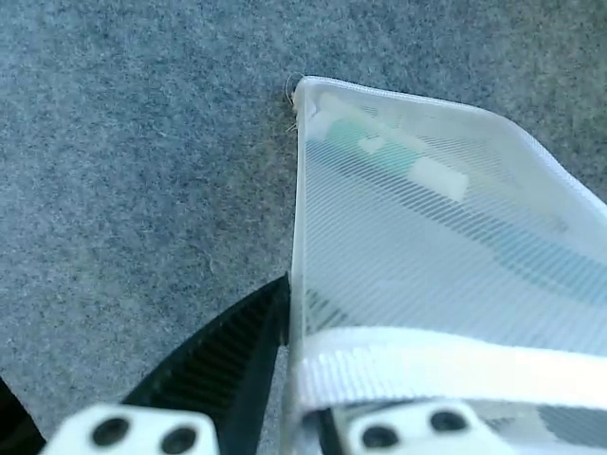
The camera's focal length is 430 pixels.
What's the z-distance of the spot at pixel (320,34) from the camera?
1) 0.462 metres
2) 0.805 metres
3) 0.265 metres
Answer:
3
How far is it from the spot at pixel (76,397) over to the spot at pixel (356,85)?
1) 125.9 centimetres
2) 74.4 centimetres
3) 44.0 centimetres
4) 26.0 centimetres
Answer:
4
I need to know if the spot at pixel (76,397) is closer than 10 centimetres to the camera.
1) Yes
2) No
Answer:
2
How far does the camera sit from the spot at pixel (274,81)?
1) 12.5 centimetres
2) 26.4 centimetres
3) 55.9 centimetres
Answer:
2
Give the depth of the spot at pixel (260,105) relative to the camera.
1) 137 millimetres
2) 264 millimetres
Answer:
2
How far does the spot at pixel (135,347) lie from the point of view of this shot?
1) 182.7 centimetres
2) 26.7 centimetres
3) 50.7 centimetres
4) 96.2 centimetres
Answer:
2
